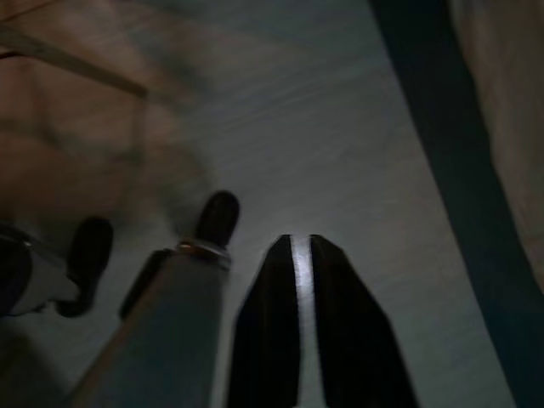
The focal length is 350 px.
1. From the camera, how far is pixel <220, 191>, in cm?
64.3 cm
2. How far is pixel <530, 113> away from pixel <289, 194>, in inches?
15.2 in
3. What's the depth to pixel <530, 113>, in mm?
360 mm
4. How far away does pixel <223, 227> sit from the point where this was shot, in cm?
63.0 cm
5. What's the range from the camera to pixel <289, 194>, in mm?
651 mm
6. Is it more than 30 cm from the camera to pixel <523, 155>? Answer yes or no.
Yes
